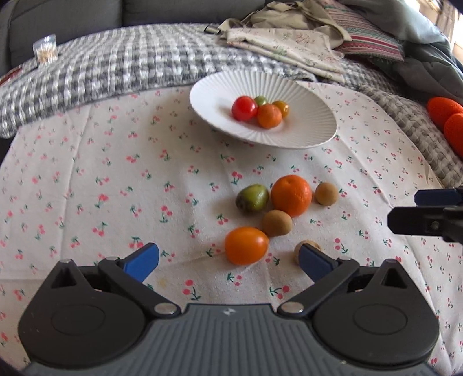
[request] how far away is the striped cushion @ 370,42 from the camera in this shot
[reply] 45.3 centimetres
[request] Which lies at a shorter distance from the camera: the red tomato @ 245,106 or the orange tomato @ 246,244?
[reply] the orange tomato
[request] Tell me the width of the orange tomato @ 246,244 in the real world.
[reply] 3.6 centimetres
